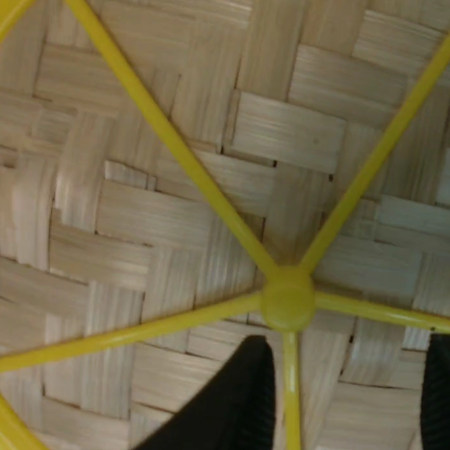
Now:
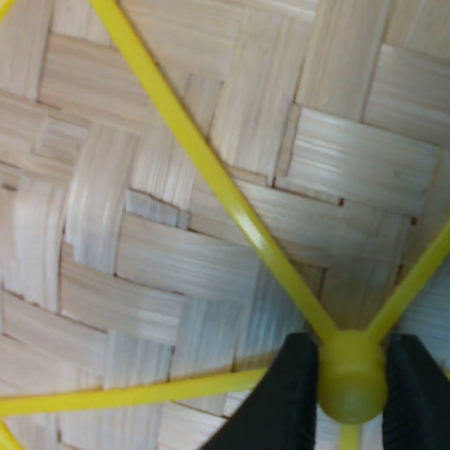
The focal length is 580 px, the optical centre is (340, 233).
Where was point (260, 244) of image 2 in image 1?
moved
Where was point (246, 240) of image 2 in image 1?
moved
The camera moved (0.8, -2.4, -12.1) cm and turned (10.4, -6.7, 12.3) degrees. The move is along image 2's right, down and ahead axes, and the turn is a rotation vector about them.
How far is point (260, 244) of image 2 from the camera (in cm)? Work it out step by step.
Same point in image 1: it moved, so can't triangulate
Depth: about 12.1 cm
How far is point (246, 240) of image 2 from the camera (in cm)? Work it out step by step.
Same point in image 1: it moved, so can't triangulate
Depth: about 12.3 cm
